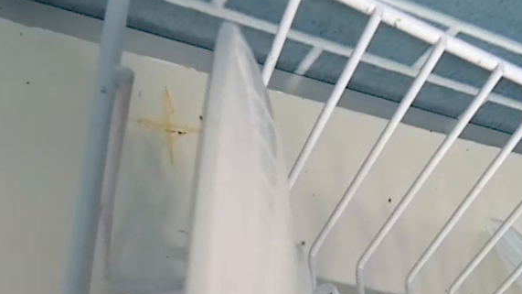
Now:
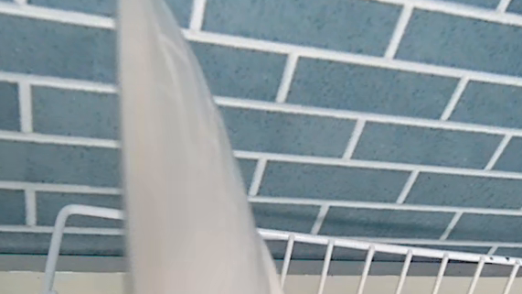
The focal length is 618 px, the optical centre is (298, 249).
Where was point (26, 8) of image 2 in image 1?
out of view
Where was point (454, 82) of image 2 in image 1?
out of view
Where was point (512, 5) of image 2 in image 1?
out of view
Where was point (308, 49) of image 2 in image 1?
out of view
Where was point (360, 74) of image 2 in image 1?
out of view
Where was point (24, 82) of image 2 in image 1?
out of view
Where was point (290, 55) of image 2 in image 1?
out of view
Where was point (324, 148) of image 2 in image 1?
out of view
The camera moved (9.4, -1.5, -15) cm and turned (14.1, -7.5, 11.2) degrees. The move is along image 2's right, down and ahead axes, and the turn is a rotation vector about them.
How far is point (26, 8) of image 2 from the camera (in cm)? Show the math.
Same point in image 1: out of view, so can't triangulate
Estimated depth ≈ 33.2 cm
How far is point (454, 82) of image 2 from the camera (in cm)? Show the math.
Same point in image 1: out of view, so can't triangulate
Estimated depth ≈ 43.3 cm
